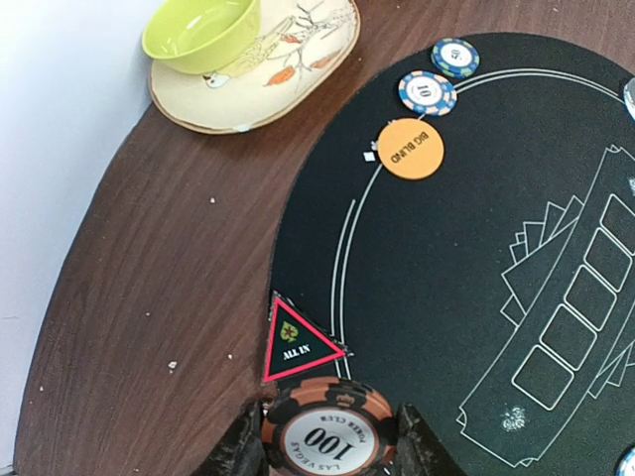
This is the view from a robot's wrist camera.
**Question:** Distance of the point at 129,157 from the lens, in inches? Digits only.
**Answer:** 11.1

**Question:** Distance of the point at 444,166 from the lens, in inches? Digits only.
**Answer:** 9.0

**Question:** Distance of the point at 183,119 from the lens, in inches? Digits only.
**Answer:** 9.6

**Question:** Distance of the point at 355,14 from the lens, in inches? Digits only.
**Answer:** 9.3

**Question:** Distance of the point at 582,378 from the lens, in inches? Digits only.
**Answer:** 7.4

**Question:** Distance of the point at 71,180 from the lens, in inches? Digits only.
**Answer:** 10.1

